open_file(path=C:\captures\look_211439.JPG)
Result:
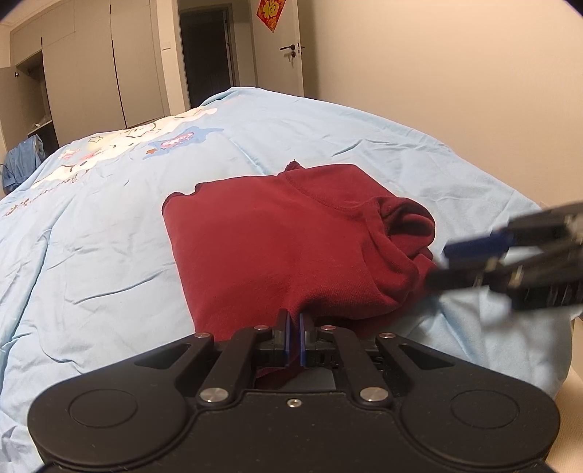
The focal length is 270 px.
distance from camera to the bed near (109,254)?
31 cm.

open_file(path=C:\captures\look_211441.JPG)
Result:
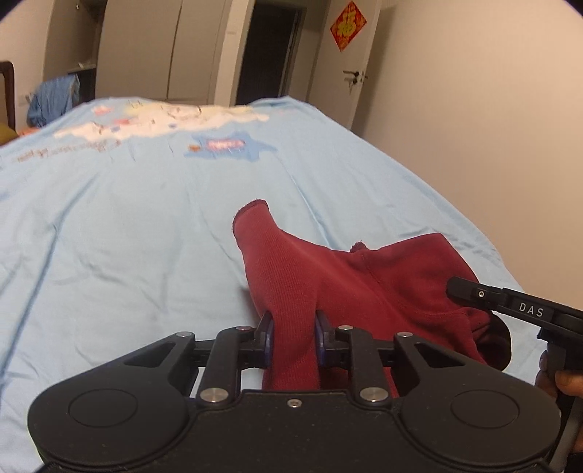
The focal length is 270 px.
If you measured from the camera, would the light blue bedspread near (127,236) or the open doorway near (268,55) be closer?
The light blue bedspread.

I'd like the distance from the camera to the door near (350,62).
190 cm.

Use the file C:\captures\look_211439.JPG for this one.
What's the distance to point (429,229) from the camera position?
22 cm.

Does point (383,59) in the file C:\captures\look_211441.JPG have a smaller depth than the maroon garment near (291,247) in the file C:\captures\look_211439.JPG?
No.

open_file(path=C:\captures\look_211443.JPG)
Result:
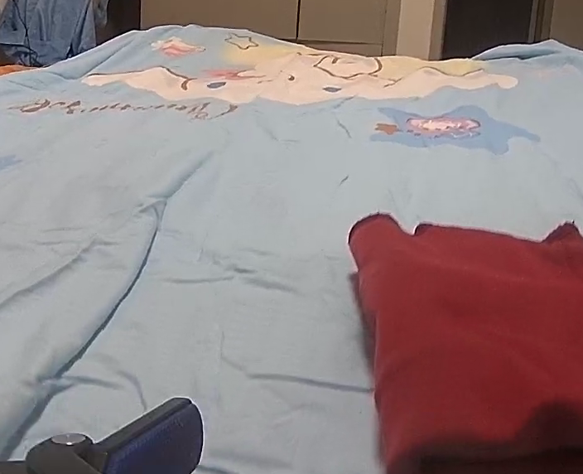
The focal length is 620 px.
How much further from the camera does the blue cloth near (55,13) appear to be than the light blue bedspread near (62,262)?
204 cm.

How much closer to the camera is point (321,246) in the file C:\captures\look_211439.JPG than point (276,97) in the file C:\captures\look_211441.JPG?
361 cm.

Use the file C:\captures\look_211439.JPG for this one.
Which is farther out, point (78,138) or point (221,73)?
Point (221,73).

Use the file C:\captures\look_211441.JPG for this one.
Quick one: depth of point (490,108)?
114 cm.

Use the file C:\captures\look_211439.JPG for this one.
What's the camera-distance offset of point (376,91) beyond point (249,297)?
154 cm.

